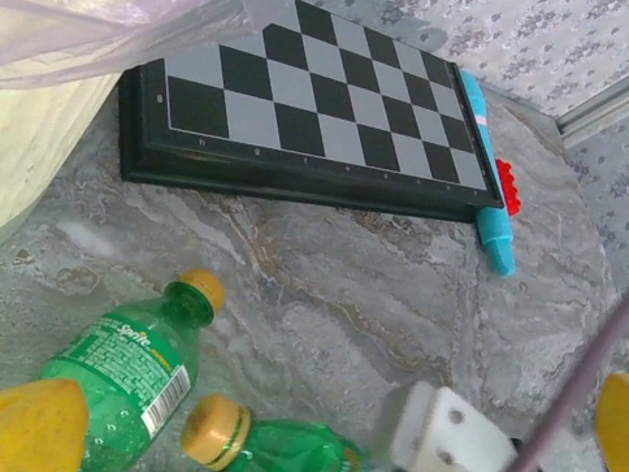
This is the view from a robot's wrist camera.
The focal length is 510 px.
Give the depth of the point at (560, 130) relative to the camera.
About 82.8 centimeters from the camera.
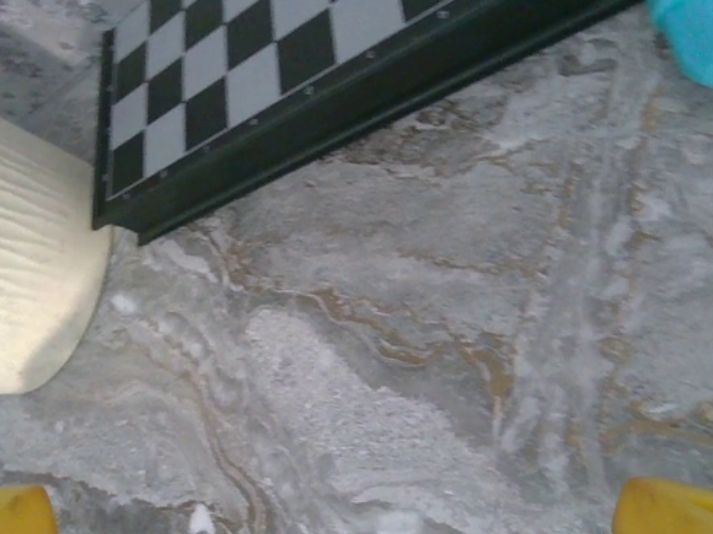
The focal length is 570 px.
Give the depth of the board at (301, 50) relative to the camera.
About 31.9 centimeters from the camera.
